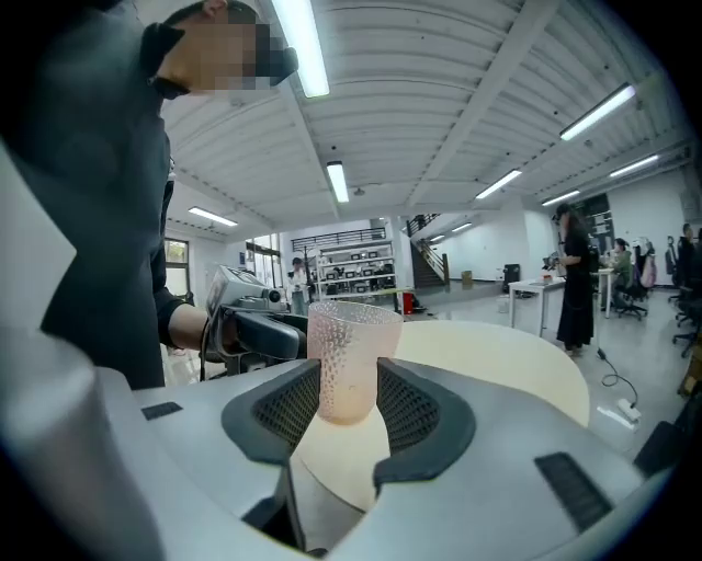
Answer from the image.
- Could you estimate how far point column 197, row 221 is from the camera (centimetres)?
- I'd say 313.4 cm.
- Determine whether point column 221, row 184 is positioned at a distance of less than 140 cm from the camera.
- nope
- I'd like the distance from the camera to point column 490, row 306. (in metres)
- Depth: 3.191 m.
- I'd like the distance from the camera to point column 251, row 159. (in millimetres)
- Depth: 1872 mm.
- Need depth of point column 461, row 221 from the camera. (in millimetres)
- I'd say 4782 mm.
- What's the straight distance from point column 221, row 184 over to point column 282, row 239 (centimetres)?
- Roughly 296.8 cm.
